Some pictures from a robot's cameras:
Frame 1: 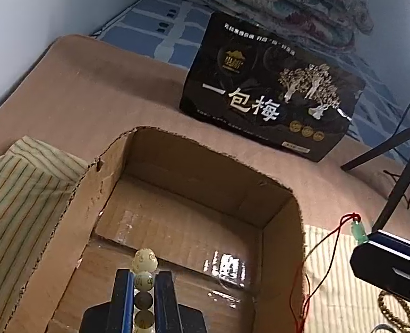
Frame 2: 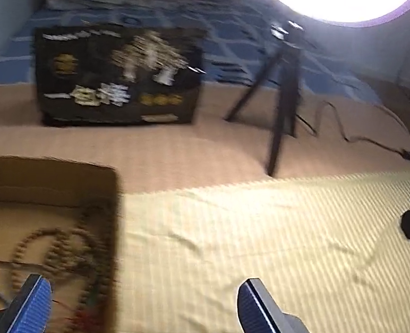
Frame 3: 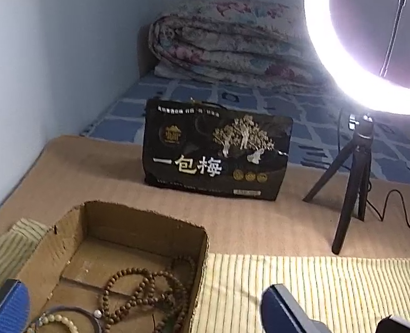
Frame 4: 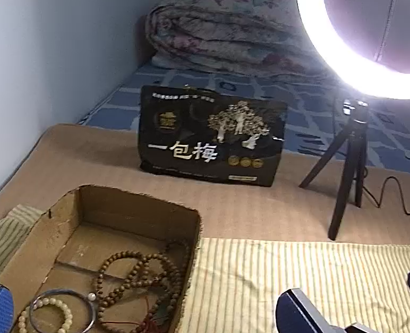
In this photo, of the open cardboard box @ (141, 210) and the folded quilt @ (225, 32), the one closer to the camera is the open cardboard box.
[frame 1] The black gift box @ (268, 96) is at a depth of 43.0 centimeters.
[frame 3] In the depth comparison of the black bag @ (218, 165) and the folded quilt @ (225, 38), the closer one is the black bag.
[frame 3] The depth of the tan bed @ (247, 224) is 49.7 centimeters.
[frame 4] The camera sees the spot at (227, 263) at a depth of 39.7 centimeters.
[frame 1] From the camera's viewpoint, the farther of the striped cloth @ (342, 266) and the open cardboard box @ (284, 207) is the striped cloth.
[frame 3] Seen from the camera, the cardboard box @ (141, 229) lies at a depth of 39.3 centimeters.
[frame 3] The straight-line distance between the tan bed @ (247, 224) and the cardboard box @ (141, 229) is 17.8 centimeters.
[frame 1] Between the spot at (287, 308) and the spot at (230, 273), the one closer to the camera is the spot at (287, 308).
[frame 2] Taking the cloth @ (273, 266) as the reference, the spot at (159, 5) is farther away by 70.3 centimeters.
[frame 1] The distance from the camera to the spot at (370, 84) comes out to 110.6 centimeters.
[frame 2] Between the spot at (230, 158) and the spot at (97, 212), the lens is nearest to the spot at (97, 212).
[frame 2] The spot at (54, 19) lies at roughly 87.8 centimeters from the camera.
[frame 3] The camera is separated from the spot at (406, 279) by 41.6 centimeters.
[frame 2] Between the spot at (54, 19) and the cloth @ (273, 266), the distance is 95.4 centimeters.
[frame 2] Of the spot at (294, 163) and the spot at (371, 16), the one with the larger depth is the spot at (294, 163).
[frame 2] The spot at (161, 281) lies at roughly 29.0 centimeters from the camera.
